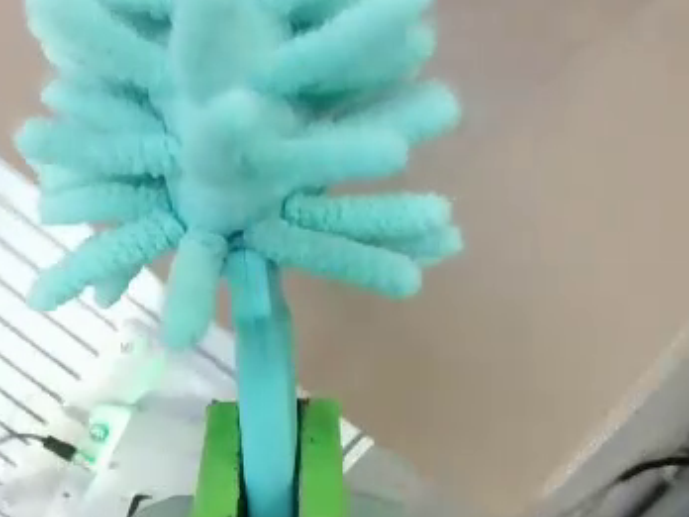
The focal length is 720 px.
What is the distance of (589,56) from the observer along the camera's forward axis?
1.353 ft

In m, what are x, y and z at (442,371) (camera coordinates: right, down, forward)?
(0.064, 0.072, 0.454)

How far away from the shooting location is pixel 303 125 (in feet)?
0.348

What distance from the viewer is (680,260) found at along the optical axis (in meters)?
0.449

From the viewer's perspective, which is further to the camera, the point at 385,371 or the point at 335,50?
the point at 385,371

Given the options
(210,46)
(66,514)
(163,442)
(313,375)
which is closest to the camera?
(210,46)

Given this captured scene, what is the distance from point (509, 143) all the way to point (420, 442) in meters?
0.202

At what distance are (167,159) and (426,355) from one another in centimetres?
36.2

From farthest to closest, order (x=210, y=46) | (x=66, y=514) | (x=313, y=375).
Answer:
1. (x=66, y=514)
2. (x=313, y=375)
3. (x=210, y=46)

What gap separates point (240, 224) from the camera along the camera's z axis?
106 millimetres

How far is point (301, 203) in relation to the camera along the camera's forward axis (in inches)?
4.29

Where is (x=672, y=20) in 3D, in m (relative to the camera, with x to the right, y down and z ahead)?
(0.213, -0.150, 0.410)

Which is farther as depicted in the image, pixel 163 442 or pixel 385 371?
pixel 163 442

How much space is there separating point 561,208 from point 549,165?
2.8 cm

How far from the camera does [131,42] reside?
0.101 metres

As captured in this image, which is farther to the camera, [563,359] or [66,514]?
[66,514]

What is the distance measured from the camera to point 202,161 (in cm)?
9.9

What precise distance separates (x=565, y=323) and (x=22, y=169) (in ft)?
1.167

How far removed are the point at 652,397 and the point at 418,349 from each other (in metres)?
1.183

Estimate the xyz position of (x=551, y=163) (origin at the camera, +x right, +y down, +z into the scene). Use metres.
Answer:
(0.128, -0.058, 0.426)

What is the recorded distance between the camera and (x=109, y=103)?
0.356ft

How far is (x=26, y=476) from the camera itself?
1.985 ft

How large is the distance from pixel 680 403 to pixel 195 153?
1577 millimetres
